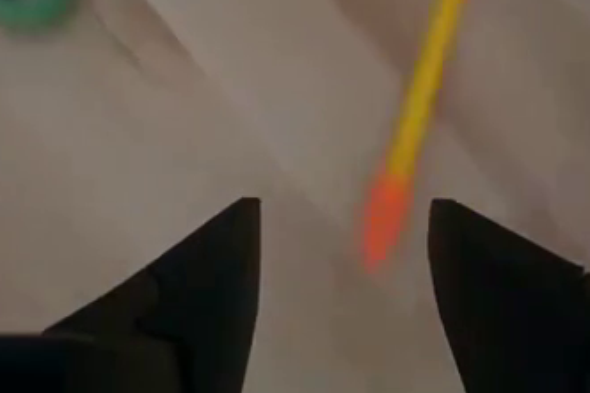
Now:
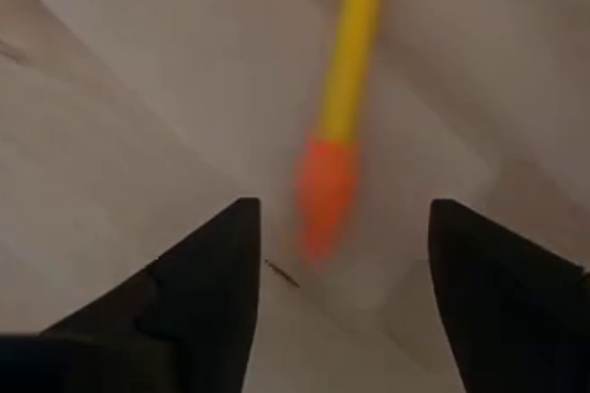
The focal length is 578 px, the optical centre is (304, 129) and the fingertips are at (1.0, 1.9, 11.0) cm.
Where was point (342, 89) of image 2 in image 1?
[407, 136]
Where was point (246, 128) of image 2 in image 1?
[326, 158]
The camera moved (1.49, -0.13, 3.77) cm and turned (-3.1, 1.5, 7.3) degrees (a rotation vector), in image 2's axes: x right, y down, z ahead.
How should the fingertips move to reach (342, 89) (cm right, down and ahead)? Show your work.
Same point in image 1: (407, 136)
Lens distortion: small
With the camera's turn undone = (407, 136) rotated by (3.1, -1.5, -7.3) degrees = (390, 93)
Parallax in x = 390 - 342 = 48 px
Pixels from centre = 390 - 304 = 86 px
Depth = (focal length * move right - pixels from centre * move ahead) / parallax = (578 * 1.49 - 86 * 3.77) / 48 = (861.22 - 324.22) / 48 = 537 / 48 = 11.2 cm
Right of the camera = (x - centre x) * depth / focal length = (342 - 304) * 11.2 / 578 = 0.7 cm
Down from the camera = (y - centre y) * depth / focal length = (89 - 129) * 11.2 / 578 = -0.8 cm
Offset = (right, down, depth) - fingertips = (0.7, -0.8, 11.2) - (1.0, 1.9, 11.0) = (-0.3, -2.7, 0.2) cm
Between the fingers? no
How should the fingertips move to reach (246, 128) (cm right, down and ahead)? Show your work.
Same point in image 1: (326, 158)
Lens distortion: small
With the camera's turn undone = (326, 158) rotated by (3.1, -1.5, -7.3) degrees = (312, 125)
Parallax in x = 312 - 246 = 66 px
Pixels from centre = 312 - 304 = 8 px
Depth = (focal length * move right - pixels from centre * move ahead) / parallax = (578 * 1.49 - 8 * 3.77) / 66 = (861.22 - 30.16) / 66 = 831.06 / 66 = 12.6 cm
Right of the camera = (x - centre x) * depth / focal length = (246 - 304) * 12.6 / 578 = -1.3 cm
Down from the camera = (y - centre y) * depth / focal length = (128 - 129) * 12.6 / 578 = 0.0 cm
Offset = (right, down, depth) - fingertips = (-1.3, 0.0, 12.6) - (1.0, 1.9, 11.0) = (-2.3, -1.9, 1.6) cm
Between the fingers? no
